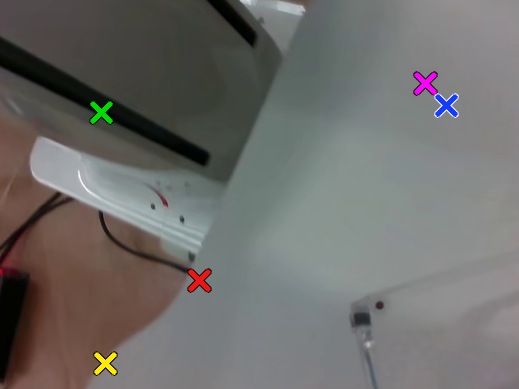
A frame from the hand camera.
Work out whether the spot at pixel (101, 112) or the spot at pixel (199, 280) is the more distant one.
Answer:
the spot at pixel (101, 112)
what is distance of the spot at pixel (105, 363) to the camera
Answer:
26.7 centimetres
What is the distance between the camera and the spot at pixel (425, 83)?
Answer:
23.7 centimetres
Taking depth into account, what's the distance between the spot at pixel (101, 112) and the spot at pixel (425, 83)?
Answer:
32.0 centimetres
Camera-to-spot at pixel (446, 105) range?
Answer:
23.2 centimetres
